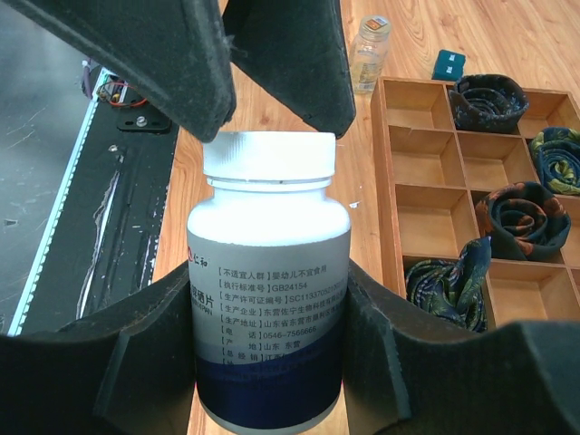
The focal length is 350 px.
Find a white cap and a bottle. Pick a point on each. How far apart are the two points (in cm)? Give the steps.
White cap: pixel (265, 156), depth ≈ 8.7 cm
Bottle: pixel (268, 239), depth ≈ 8.6 cm
Gap in the image plane ≈ 2.1 cm
Depth gap = 8.7 - 8.6 = 0.1 cm
Total distance = sqrt(gap in the image plane^2 + depth gap^2) = sqrt(2.1^2 + 0.1^2) = 2.1 cm
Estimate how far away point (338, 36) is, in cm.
12.6
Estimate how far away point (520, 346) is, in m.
0.034
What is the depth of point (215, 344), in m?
0.096
